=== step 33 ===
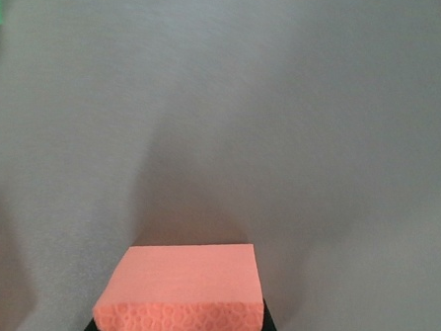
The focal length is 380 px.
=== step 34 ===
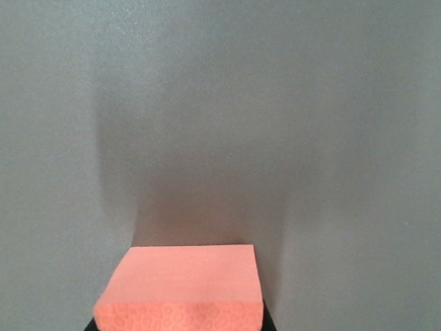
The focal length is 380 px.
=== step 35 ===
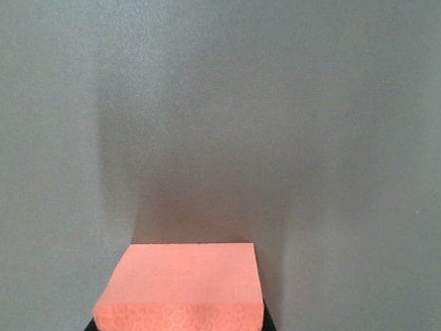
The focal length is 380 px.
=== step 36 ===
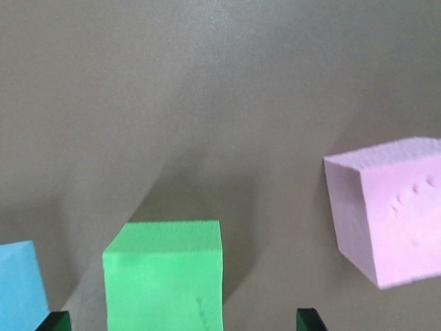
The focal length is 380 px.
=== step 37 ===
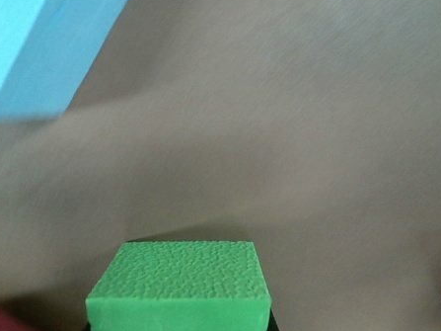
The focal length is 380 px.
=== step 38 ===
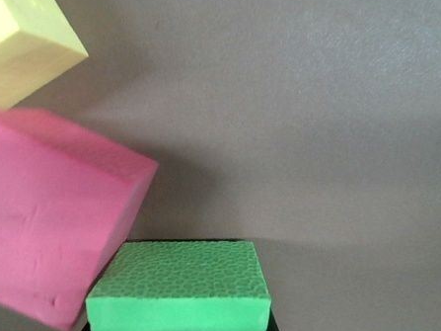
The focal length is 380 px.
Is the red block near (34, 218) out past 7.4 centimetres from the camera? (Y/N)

Y.

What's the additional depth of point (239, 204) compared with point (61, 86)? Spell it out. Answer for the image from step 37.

Three centimetres.

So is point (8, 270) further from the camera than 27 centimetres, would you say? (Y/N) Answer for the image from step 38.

N.

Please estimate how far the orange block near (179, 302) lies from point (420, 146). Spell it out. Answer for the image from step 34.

Thirteen centimetres.

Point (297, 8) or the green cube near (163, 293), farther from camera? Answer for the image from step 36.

Point (297, 8).

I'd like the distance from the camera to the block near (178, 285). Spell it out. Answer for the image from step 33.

Fourteen centimetres.

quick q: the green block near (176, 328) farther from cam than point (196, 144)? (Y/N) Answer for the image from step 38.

N.

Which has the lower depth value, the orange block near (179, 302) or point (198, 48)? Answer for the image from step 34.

The orange block near (179, 302).

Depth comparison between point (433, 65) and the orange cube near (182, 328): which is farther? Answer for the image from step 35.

Point (433, 65).

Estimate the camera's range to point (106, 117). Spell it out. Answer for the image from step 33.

Eighteen centimetres.

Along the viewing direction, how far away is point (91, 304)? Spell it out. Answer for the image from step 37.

Twelve centimetres.

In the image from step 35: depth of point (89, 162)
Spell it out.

Eighteen centimetres.

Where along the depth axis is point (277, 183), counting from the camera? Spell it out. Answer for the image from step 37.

Seventeen centimetres.

